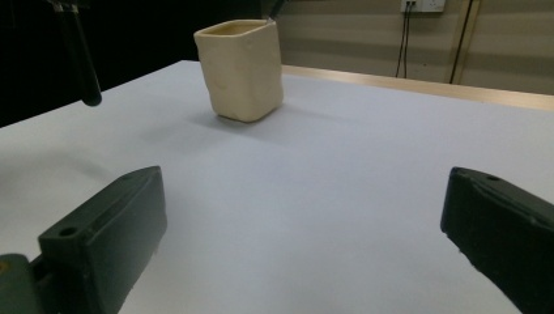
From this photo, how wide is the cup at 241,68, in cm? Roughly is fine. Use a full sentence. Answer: The span of the cup at 241,68 from edge to edge is 10 centimeters.
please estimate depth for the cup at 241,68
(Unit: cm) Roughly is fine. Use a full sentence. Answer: The z-distance from the camera to the cup at 241,68 is 32 centimeters.
